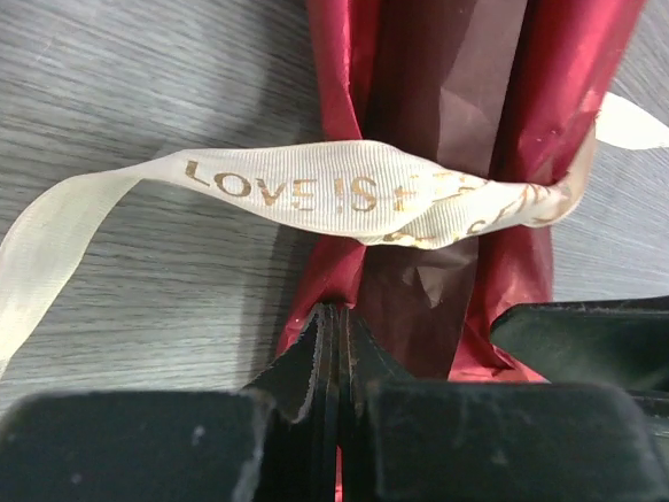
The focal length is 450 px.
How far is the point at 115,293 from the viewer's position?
132 mm

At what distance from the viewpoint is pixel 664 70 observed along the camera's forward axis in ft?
0.966

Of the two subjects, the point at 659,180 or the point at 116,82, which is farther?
the point at 659,180

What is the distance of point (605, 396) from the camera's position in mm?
34

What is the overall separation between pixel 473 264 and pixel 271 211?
66 mm

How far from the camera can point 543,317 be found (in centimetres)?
12.7

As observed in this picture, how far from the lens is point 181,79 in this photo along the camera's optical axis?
4.88 inches

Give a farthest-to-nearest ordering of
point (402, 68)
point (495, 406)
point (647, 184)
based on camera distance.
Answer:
point (647, 184)
point (402, 68)
point (495, 406)

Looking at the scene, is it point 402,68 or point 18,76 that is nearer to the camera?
point 18,76

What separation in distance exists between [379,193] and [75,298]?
89 millimetres

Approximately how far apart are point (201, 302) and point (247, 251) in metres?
0.023

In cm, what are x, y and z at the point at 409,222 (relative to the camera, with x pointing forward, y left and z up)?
(12.2, -2.0, 0.8)

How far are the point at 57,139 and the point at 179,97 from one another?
3.2 cm

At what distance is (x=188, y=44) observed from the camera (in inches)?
4.79

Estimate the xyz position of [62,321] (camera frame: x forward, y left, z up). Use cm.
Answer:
(12.6, 7.6, -2.0)

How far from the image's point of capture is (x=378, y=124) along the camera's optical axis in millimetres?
141

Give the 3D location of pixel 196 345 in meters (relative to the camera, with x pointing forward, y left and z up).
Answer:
(0.155, 0.047, -0.032)

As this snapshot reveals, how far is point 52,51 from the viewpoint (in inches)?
4.16

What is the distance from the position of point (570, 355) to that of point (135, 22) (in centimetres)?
14.9

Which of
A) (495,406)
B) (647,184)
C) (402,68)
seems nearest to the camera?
(495,406)

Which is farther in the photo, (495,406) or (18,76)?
(18,76)

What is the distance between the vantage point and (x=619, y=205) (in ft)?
1.067

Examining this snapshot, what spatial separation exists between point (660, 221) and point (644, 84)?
16.4 cm
